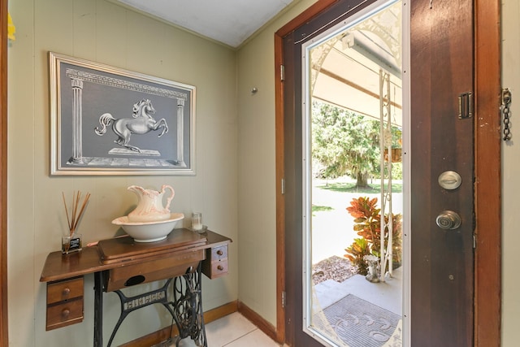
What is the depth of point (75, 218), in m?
1.337
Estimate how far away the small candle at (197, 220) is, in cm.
166.2
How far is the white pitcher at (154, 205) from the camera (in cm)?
135.0
